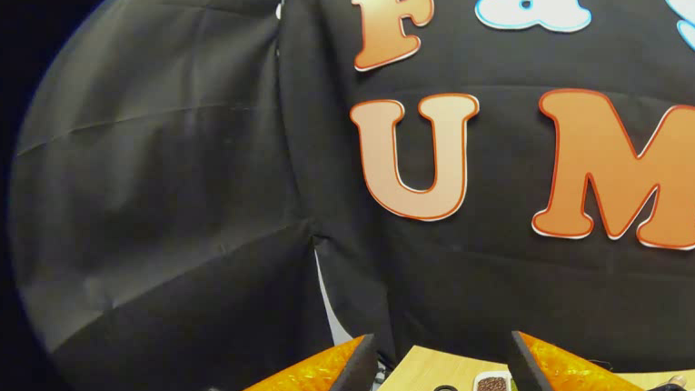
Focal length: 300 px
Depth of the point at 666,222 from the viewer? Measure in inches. 10.8 inches
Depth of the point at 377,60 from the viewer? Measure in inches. 26.5 inches
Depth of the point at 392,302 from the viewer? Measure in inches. 34.6 inches
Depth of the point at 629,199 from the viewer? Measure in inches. 12.9 inches
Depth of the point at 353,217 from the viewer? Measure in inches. 34.8 inches
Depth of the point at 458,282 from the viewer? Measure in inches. 25.2 inches
